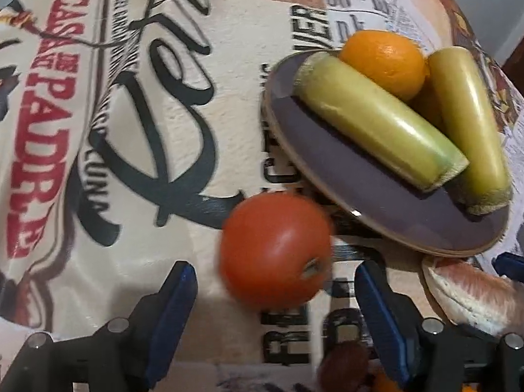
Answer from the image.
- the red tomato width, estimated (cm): 4.3
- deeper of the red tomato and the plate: plate
